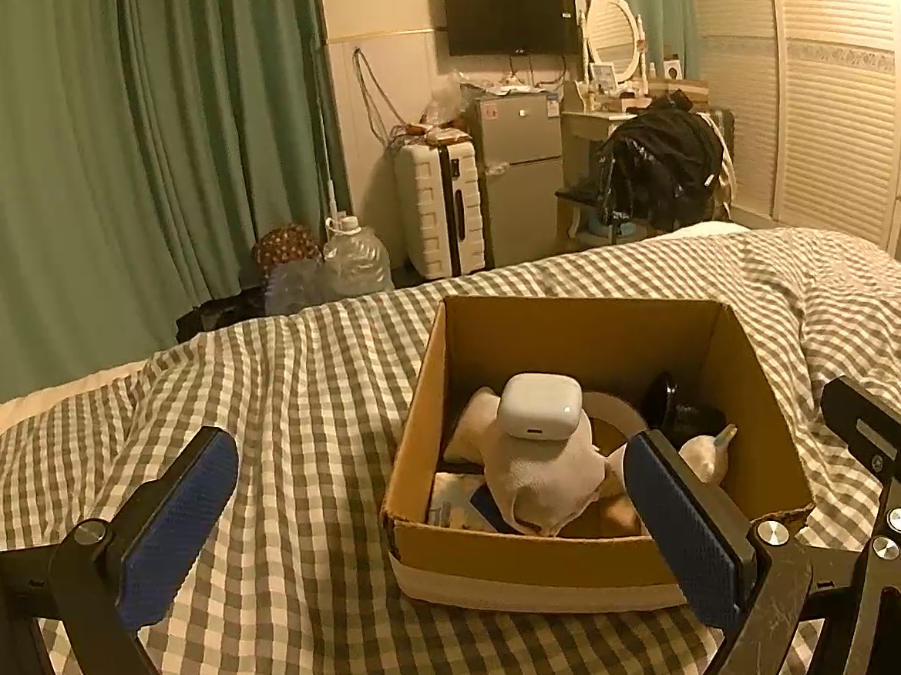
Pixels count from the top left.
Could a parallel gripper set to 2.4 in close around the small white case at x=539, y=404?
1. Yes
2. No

1.

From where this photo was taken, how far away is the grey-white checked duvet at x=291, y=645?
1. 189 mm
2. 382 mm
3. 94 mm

1.

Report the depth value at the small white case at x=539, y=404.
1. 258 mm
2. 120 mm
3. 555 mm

1.

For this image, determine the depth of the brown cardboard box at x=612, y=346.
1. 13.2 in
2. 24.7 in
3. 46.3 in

1.

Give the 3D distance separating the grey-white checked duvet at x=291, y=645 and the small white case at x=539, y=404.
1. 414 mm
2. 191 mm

2.

